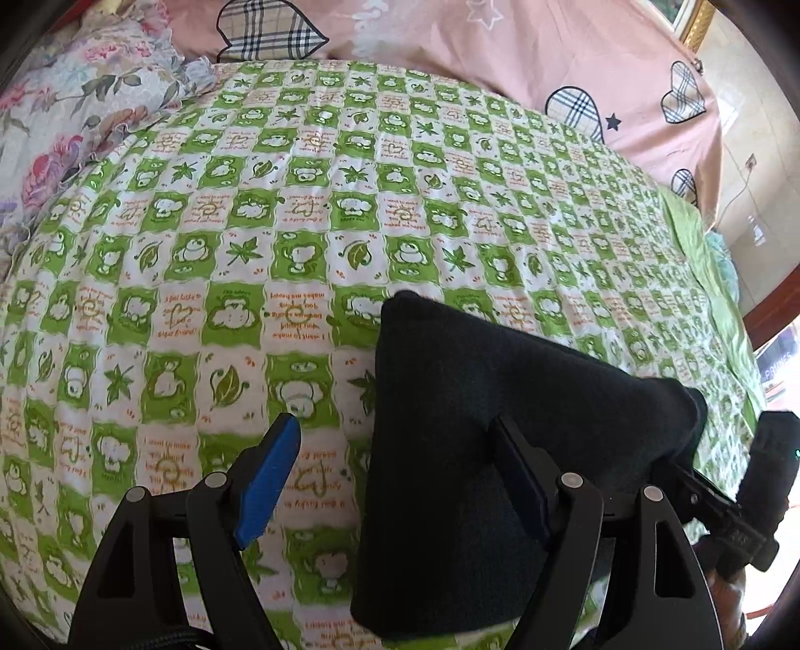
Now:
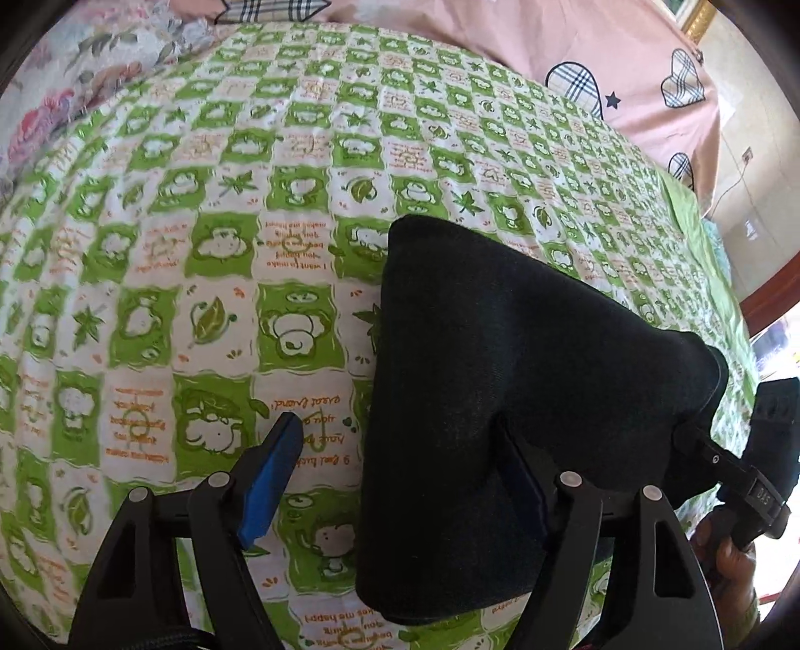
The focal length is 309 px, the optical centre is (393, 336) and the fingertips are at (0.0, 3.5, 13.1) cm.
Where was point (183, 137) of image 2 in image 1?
[191, 196]
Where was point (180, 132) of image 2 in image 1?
[188, 191]
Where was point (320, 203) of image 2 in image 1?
[319, 272]
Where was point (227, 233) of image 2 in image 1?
[237, 304]
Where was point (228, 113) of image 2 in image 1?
[232, 170]
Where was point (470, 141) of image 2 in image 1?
[465, 188]
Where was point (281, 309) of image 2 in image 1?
[286, 377]
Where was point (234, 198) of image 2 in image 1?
[242, 267]
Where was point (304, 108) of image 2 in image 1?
[303, 164]
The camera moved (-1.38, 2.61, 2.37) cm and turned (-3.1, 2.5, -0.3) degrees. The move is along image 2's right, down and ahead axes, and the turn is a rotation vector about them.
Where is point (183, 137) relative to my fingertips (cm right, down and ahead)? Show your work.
Same point in image 1: (191, 196)
Lens distortion: too large to triangulate
Depth: about 15.8 cm
Right of the camera: about -16.1 cm
Down from the camera: about -15.3 cm
From the fingertips = (right, down, depth) - fingertips = (-16.1, -15.3, 15.8) - (0.0, 3.5, 13.1) = (-16.1, -18.8, 2.7) cm
Between the fingers? no
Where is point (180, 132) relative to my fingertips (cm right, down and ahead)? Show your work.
Same point in image 1: (188, 191)
Lens distortion: too large to triangulate
Depth: about 15.7 cm
Right of the camera: about -16.6 cm
Down from the camera: about -15.9 cm
From the fingertips = (right, down, depth) - fingertips = (-16.6, -15.9, 15.7) - (0.0, 3.5, 13.1) = (-16.6, -19.4, 2.6) cm
Between the fingers? no
